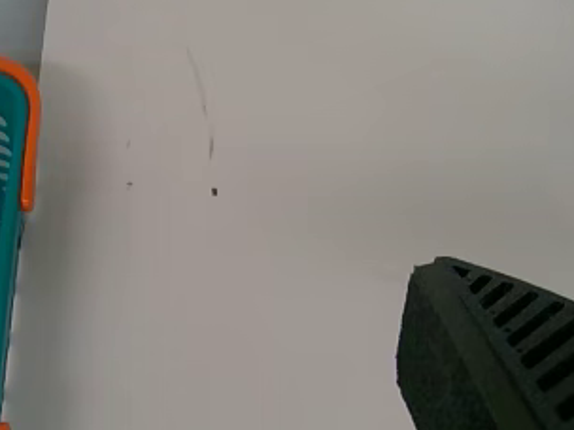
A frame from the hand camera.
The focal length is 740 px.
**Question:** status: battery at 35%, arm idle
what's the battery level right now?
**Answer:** 35%

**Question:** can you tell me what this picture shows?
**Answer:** it's a close view of a plain whitish surface with a few dark marks, part of a teal plastic object with an orange handle-like strip at the left edge, and a dark gripper finger poking in from the lower right.

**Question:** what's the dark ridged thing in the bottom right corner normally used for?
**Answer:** gripping and picking up objects

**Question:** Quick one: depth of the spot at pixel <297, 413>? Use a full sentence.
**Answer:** Seen from the camera, the spot at pixel <297, 413> lies at a depth of 436 mm.

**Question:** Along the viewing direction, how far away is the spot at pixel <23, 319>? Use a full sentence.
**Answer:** The spot at pixel <23, 319> is at a depth of 440 mm.

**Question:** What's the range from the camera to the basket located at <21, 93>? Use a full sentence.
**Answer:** The basket located at <21, 93> has a depth from the camera of 447 mm.

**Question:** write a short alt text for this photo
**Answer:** A pale, scuffed surface with the edge of a teal and orange plastic item on the left and a dark slotted gripper finger at the lower right.

